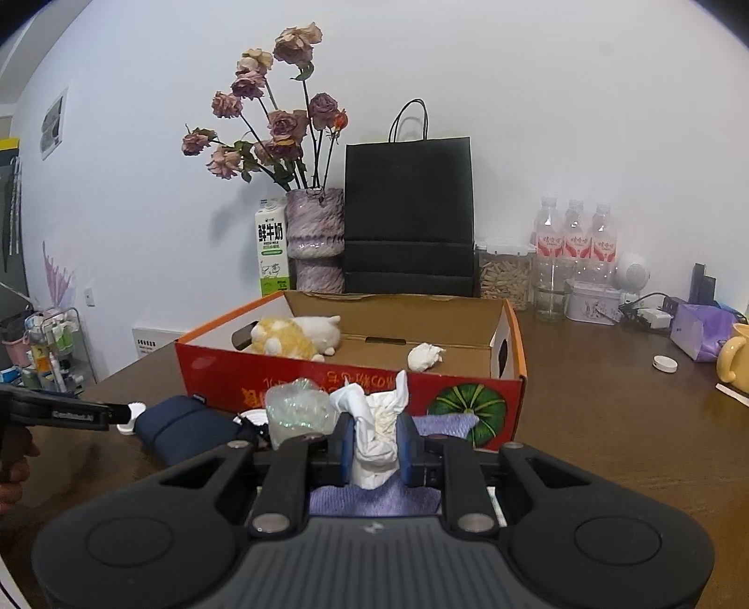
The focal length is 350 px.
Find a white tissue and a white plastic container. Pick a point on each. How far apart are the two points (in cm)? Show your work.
White tissue: at (425, 354), depth ~ 41.0 cm
White plastic container: at (591, 303), depth ~ 56.2 cm
Offset in the image plane ~ 35.6 cm
Depth offset = 56.2 - 41.0 = 15.2 cm
Distance = sqrt(offset in the image plane**2 + depth offset**2) = sqrt(35.6**2 + 15.2**2) = 38.7 cm
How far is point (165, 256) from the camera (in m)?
1.017
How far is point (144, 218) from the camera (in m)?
0.993
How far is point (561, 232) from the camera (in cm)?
62.3
